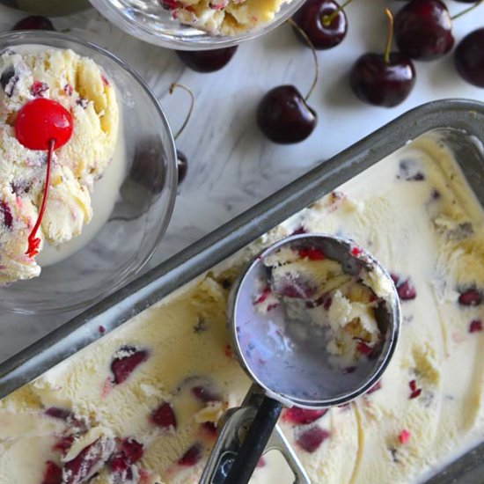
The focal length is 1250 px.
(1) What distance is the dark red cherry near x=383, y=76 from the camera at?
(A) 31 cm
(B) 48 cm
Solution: B
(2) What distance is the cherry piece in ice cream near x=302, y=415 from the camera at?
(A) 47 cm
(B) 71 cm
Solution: A
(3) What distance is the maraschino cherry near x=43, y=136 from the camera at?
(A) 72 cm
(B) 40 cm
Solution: B
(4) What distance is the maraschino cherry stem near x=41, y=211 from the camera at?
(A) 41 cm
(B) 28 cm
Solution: A
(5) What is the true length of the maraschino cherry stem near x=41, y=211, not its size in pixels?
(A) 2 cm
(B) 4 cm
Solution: B
